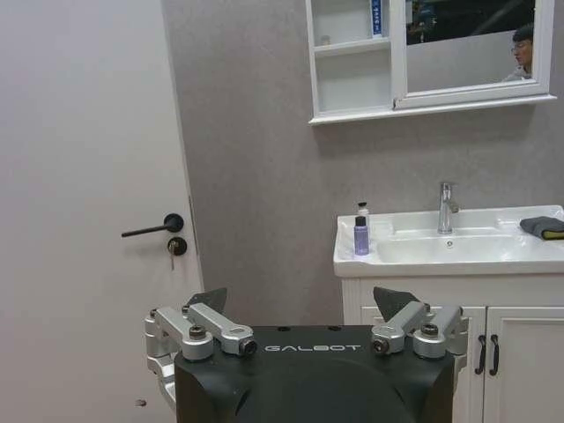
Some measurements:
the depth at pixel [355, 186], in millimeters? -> about 1389 mm
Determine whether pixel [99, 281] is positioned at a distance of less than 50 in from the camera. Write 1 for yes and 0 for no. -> 1
